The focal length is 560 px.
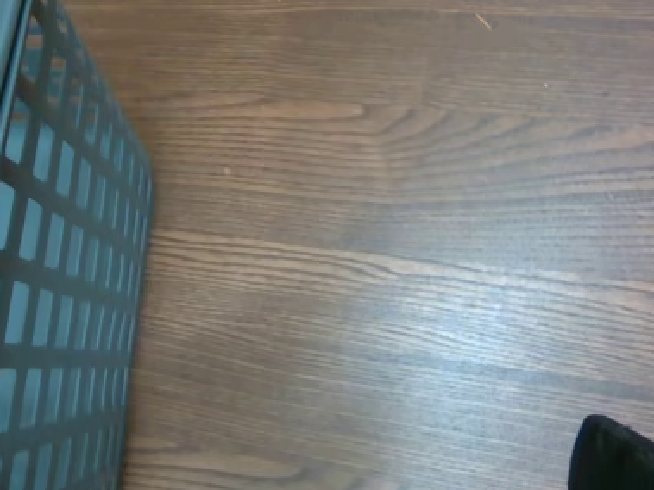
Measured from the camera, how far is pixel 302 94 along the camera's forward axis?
471mm

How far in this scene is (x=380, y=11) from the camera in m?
0.484

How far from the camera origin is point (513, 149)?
1.481ft

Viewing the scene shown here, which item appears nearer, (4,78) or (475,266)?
(4,78)

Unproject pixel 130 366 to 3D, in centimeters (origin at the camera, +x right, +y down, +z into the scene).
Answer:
(-14.9, 9.2, 41.0)

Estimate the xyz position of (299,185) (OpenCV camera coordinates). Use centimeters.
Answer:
(-2.3, -4.8, 45.3)

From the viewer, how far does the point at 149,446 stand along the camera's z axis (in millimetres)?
415

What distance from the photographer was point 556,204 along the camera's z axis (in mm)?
440

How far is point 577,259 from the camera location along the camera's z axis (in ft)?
1.413

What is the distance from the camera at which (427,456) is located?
40.5 cm

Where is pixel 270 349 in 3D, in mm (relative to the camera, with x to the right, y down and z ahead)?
(-44, 80, 426)

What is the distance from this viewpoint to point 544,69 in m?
0.465

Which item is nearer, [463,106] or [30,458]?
[30,458]

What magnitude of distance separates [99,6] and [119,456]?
15.70 inches

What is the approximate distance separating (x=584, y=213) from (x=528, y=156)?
0.192ft

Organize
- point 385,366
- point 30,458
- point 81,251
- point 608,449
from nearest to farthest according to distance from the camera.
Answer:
point 608,449 → point 30,458 → point 81,251 → point 385,366

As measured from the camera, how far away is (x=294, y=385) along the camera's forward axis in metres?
0.419

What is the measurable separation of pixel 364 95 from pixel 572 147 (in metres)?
0.164

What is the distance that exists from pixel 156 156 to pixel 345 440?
27.5cm

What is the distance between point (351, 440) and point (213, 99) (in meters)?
0.298

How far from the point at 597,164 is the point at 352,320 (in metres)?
0.219

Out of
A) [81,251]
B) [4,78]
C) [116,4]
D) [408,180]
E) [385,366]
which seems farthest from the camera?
[116,4]
